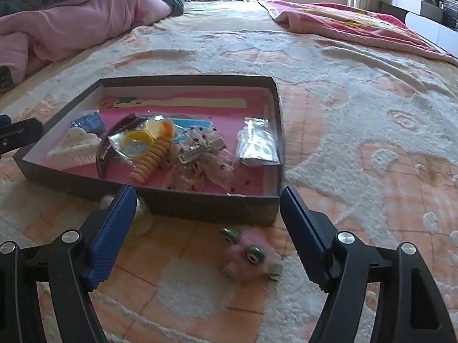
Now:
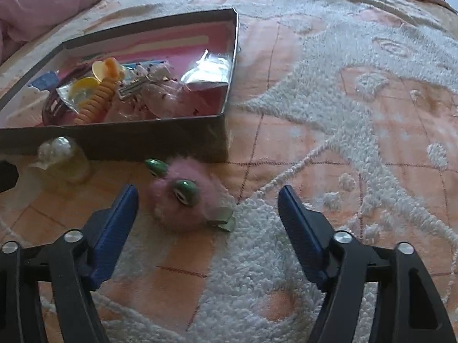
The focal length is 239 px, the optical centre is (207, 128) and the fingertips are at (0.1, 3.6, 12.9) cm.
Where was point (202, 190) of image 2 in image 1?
[267, 253]
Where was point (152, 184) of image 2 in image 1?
[229, 249]
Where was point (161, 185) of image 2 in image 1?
[236, 250]
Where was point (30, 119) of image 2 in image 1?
[76, 160]
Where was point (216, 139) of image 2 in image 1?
[271, 211]
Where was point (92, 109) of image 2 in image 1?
[148, 165]
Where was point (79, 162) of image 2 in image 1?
[145, 218]
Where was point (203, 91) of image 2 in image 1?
[256, 167]
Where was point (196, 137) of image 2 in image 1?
[256, 210]
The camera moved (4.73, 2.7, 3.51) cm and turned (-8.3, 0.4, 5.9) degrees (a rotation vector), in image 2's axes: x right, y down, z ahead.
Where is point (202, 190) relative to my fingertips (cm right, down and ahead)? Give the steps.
Same point in image 1: (267, 253)
Lens distortion: too large to triangulate
Estimated depth: about 11.3 cm
Right of the camera = (x - centre x) * depth / focal length = (202 - 207) * 11.3 / 239 = -0.2 cm
Down from the camera = (y - centre y) * depth / focal length = (190 - 128) * 11.3 / 239 = 2.9 cm
Offset = (right, down, depth) - fingertips = (-0.2, 2.9, 11.3) - (0.1, 3.6, 12.9) = (-0.3, -0.7, -1.6) cm
If I closed now, would that point be between the fingertips? maybe
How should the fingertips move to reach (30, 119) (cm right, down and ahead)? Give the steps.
Same point in image 1: (76, 160)
Lens distortion: too large to triangulate
Estimated depth: about 21.4 cm
Right of the camera: about -19.9 cm
Down from the camera: about -1.1 cm
Offset = (right, down, depth) - fingertips = (-19.9, -1.1, 21.4) - (0.1, 3.6, 12.9) = (-20.0, -4.7, 8.5) cm
If I closed now, would that point be between the fingertips? no
